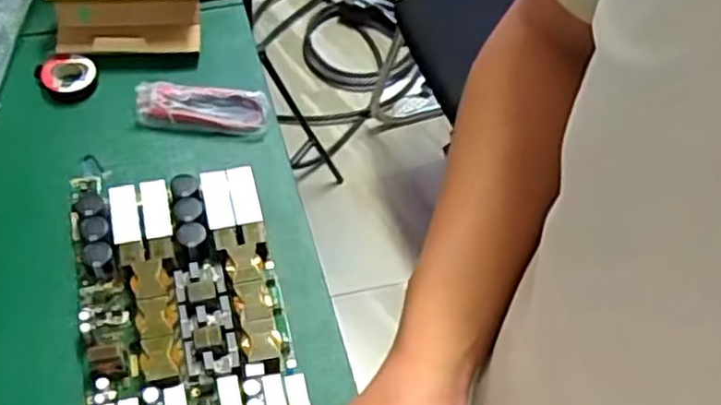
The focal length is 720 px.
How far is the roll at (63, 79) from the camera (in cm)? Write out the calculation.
Edges: (36, 75), (98, 75)
True span ~ 7.3 cm
Apparent span = 98 - 36 = 62 px
Distance = focal length * true span / apparent span = 720 * 7.3 / 62 = 84.8 cm
